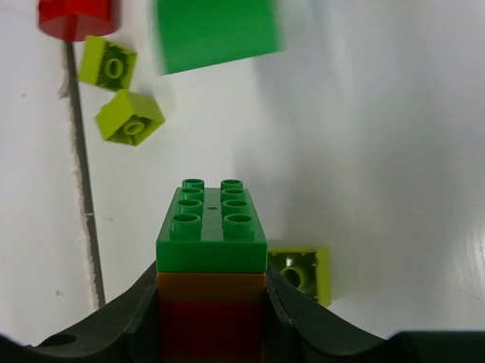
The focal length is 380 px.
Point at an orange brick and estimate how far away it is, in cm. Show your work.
Position in the image: (185, 286)
Edge pixels: (157, 287), (265, 287)
Apparent size = 265 - 157 = 108 px
Real size ~ 3.1 cm
Depth = focal length * real size / apparent size = 380 * 3.1 / 108 = 10.9 cm
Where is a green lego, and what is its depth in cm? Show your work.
Position in the image: (213, 240)
Edge pixels: (162, 227), (262, 227)
Apparent size = 262 - 162 = 100 px
Real size ~ 3.0 cm
Depth = focal length * real size / apparent size = 380 * 3.0 / 100 = 11.4 cm
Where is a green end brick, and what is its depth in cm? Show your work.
Position in the image: (108, 63)
Edge pixels: (82, 58), (132, 70)
Apparent size = sqrt((132 - 82)**2 + (70 - 58)**2) = 51 px
Real size ~ 3.5 cm
Depth = focal length * real size / apparent size = 380 * 3.5 / 51 = 26.1 cm
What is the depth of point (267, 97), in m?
0.219
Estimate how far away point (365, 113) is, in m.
0.191
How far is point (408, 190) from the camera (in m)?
0.182
